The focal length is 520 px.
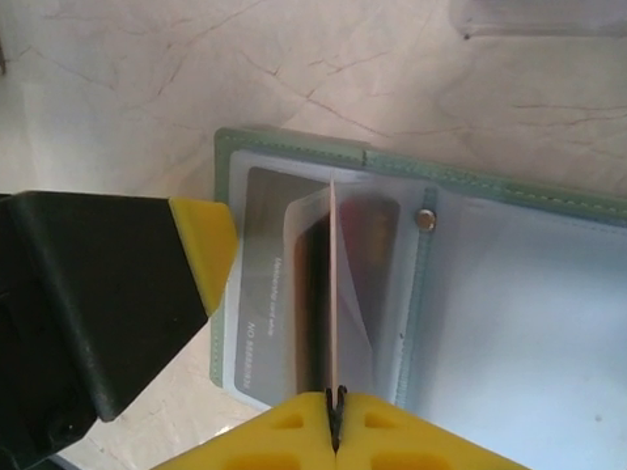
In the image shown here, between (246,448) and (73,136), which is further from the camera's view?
(73,136)

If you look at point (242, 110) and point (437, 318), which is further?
point (242, 110)

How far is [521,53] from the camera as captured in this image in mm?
125

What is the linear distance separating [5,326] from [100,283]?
2.2 cm

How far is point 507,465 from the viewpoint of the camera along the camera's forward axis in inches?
2.55

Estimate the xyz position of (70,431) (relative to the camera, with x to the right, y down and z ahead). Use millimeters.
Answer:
(-60, 48, 127)

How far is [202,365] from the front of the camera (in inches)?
8.82

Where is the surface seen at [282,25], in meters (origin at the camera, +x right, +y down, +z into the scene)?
(-0.010, -0.066, 0.162)

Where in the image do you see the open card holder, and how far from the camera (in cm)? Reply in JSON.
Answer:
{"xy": [570, 308], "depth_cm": 13.2}

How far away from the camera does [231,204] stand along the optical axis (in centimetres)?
19.1

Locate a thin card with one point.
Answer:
(334, 293)

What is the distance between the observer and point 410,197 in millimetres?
151

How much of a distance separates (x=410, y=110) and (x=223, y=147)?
0.074 metres

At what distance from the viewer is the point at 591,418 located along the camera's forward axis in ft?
0.446

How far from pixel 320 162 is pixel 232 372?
0.329 ft

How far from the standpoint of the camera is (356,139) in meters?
0.157

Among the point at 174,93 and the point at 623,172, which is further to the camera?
the point at 174,93

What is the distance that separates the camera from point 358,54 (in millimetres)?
150

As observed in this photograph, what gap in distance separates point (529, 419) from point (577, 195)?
6.6 centimetres
